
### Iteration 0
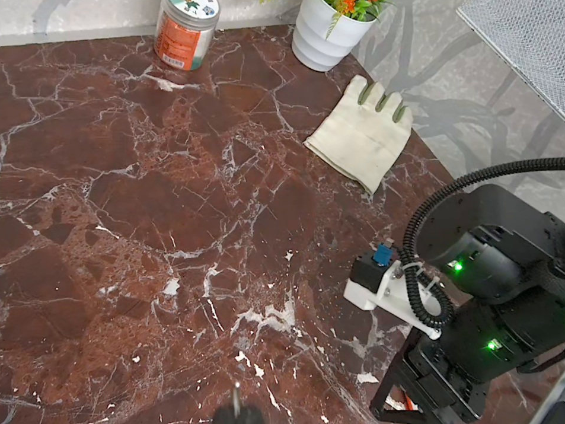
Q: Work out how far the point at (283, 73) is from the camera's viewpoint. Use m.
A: 0.706 m
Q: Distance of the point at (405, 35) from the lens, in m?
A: 0.816 m
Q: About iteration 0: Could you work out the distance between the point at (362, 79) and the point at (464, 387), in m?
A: 0.564 m
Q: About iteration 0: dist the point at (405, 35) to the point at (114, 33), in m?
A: 0.555 m

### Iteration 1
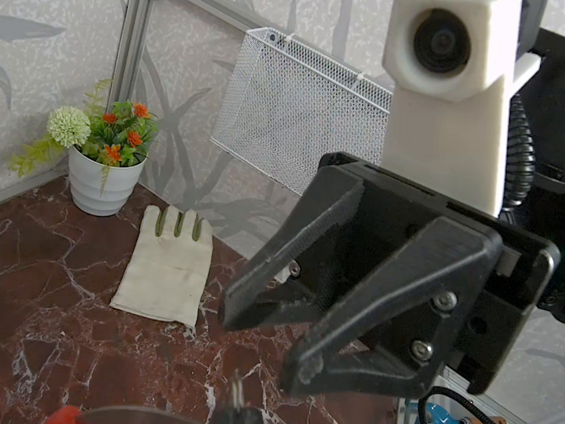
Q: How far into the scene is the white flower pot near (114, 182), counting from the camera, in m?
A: 0.630 m
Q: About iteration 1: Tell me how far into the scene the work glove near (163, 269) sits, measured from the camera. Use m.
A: 0.653 m
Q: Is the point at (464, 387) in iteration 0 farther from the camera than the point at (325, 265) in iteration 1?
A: yes

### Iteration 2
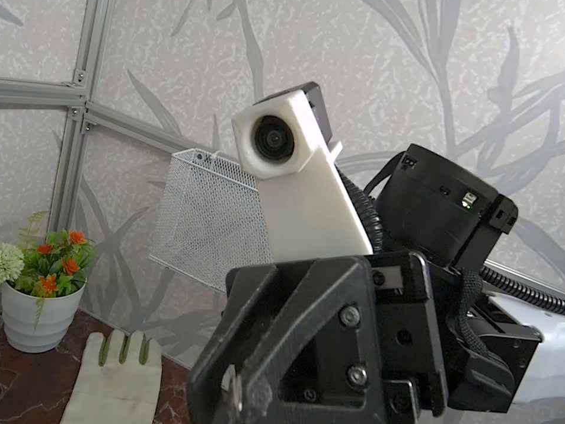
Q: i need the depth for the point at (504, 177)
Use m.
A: 0.644 m
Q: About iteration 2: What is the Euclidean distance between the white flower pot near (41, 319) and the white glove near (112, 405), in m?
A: 0.168 m
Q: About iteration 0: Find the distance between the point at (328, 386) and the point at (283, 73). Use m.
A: 0.485 m
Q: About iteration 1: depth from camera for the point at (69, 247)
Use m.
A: 0.605 m
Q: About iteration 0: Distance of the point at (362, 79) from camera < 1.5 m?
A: yes
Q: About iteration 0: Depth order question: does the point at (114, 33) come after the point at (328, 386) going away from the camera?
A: yes
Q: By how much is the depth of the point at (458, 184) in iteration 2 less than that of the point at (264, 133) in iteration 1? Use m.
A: 0.485 m
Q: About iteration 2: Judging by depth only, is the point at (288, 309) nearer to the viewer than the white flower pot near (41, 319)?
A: yes
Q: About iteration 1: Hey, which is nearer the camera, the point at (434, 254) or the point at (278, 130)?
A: the point at (434, 254)
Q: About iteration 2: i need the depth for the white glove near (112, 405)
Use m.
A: 0.595 m
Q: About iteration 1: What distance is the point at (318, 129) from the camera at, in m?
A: 0.689 m
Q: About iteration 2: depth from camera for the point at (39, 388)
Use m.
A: 0.578 m
